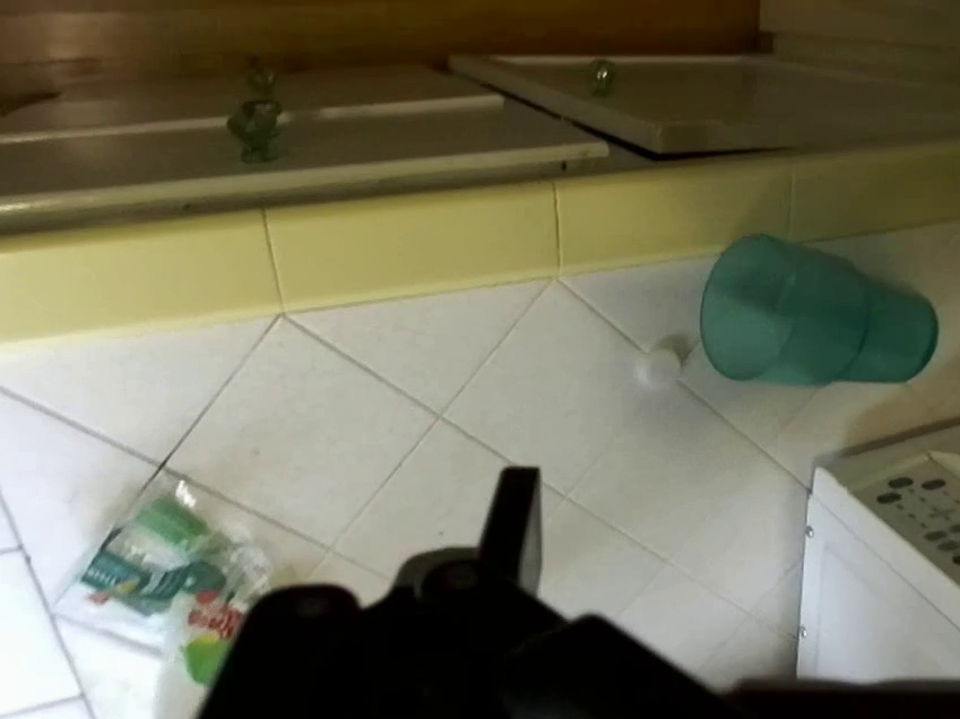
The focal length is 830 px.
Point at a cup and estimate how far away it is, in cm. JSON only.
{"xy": [818, 317], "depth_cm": 47.1}
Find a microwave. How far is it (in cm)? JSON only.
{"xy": [902, 633], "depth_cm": 55.0}
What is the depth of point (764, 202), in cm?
50.9
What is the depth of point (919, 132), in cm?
56.8
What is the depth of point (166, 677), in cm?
51.5
